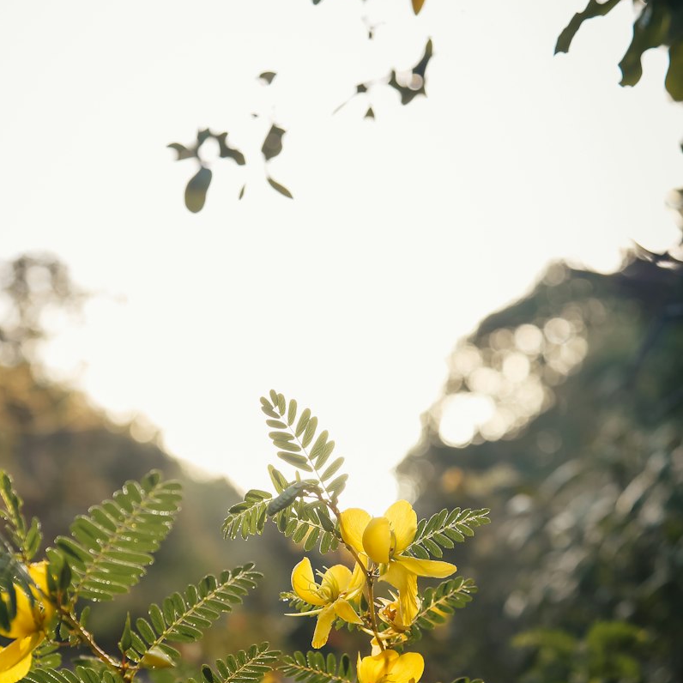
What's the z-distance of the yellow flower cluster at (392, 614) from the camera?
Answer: ~30.9 cm.
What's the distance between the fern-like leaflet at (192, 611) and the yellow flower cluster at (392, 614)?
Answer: ~5.5 cm.
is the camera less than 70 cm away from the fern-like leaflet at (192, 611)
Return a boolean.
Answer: True
